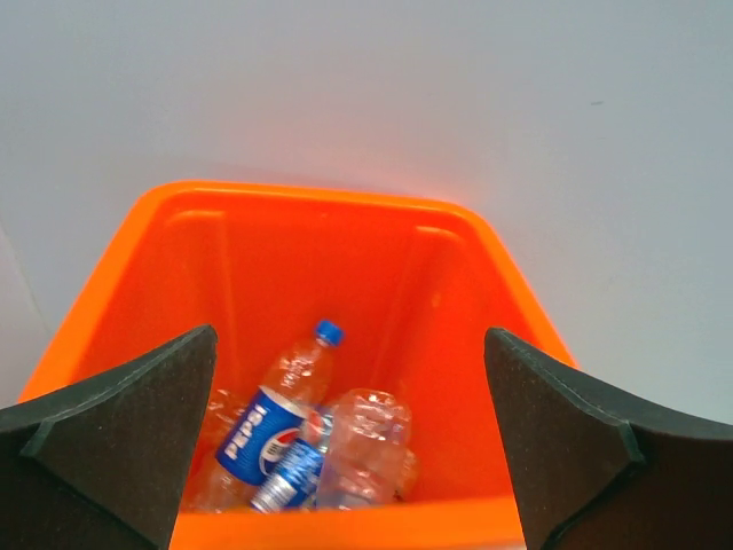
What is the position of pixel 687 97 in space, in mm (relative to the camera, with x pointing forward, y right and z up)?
(347, 248, 143)

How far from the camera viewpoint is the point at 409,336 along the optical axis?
496 millimetres

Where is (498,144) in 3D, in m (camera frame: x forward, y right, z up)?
(0.388, 0.111, 0.118)

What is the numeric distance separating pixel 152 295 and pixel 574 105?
0.360m

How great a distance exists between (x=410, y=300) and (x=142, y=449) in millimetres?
387

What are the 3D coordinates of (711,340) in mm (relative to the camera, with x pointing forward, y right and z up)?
(485, 373, -66)

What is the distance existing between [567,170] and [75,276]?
1.785 feet

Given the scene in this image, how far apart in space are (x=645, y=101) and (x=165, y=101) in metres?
0.402

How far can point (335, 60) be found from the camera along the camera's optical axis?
362 millimetres

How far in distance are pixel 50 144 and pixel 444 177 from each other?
1.232ft

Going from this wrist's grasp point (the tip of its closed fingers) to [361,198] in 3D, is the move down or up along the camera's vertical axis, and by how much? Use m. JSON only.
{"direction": "up", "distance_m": 0.093}

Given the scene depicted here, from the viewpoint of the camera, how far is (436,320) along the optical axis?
45.6 centimetres

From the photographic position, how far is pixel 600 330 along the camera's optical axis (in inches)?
19.46

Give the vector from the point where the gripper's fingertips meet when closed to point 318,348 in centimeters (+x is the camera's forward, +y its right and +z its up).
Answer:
(32.9, -4.8, -5.4)

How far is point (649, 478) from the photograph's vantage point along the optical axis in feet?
0.203

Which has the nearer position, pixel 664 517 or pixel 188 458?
pixel 664 517

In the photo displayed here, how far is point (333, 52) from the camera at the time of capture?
358 mm

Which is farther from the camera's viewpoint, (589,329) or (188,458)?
(589,329)

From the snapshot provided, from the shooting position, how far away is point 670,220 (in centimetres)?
40.9

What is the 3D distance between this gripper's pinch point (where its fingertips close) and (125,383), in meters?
0.071

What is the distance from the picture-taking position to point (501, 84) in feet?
1.176

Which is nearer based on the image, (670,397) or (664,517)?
(664,517)

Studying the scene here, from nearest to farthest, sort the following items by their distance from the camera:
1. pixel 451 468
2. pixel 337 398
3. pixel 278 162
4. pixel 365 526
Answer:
pixel 365 526 → pixel 451 468 → pixel 278 162 → pixel 337 398

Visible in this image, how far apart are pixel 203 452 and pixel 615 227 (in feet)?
1.526

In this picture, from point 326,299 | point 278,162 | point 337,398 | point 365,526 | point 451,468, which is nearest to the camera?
point 365,526

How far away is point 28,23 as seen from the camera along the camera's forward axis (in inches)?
14.32

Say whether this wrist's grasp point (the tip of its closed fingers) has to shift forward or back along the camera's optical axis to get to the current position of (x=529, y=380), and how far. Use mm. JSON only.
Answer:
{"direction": "back", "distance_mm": 41}
